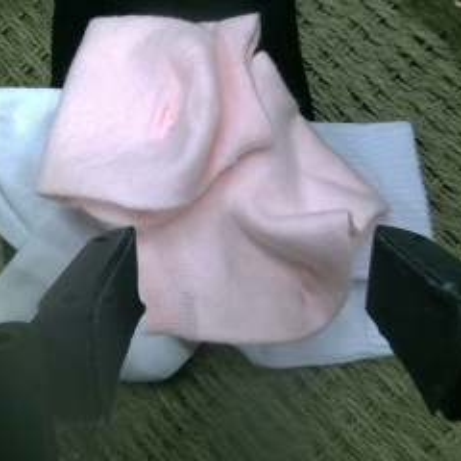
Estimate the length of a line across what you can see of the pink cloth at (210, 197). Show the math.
Actual size ≈ 13.9 cm
Endpoints: (92, 24), (305, 334)
Size in the image = sqrt((305 - 92)^2 + (334 - 24)^2) = 376 px
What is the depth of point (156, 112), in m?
0.146
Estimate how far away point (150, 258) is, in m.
0.145
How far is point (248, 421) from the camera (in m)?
0.177
